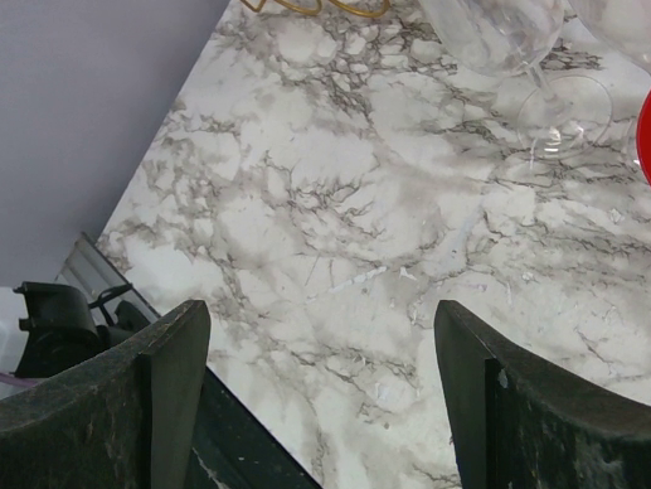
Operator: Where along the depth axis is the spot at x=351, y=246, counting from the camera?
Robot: It's 481 millimeters away.
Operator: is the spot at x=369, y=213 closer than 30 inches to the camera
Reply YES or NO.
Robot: YES
